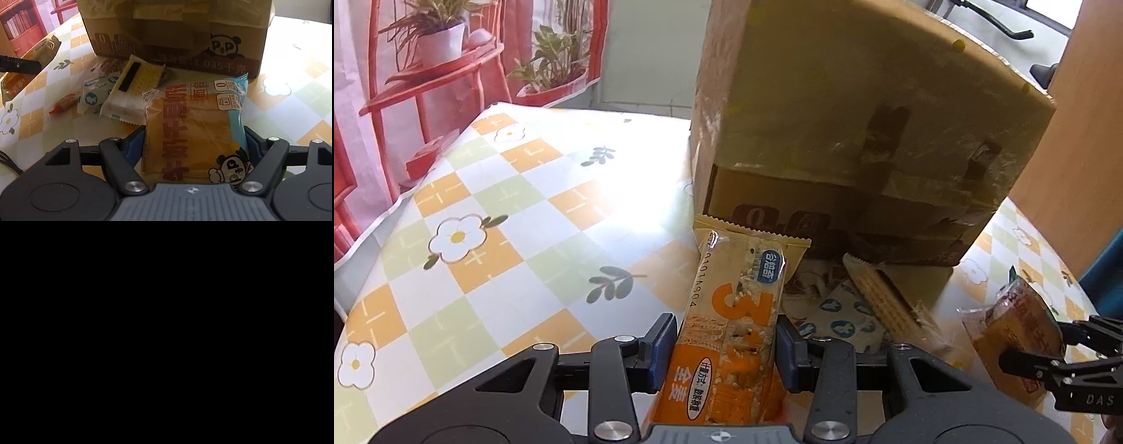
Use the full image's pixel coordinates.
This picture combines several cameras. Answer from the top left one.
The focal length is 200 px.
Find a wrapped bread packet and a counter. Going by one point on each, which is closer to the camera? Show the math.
Wrapped bread packet: pixel (194, 130), depth ≈ 12.0 cm
Counter: pixel (327, 76), depth ≈ 26.4 cm
Compare the depths: 12.0 < 26.4
Closer to the camera: wrapped bread packet
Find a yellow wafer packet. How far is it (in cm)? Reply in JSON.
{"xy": [138, 82], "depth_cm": 23.2}
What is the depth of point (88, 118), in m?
0.237
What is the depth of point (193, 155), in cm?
11.1
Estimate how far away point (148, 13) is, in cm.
24.2
